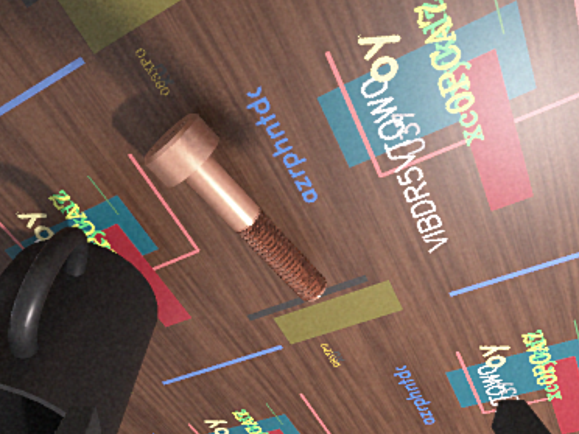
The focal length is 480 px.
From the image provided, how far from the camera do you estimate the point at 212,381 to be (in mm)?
301

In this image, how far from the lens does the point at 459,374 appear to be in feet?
0.96

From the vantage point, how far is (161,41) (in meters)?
0.19

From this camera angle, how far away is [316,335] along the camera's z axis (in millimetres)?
277

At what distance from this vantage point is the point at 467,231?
0.782 feet

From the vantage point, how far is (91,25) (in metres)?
0.19

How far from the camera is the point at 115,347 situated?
0.21 m

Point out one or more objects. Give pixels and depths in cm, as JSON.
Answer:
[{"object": "mug", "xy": [52, 371], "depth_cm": 18.1}, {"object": "bolt", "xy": [229, 201], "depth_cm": 20.6}]

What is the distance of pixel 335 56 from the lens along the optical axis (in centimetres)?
19.6
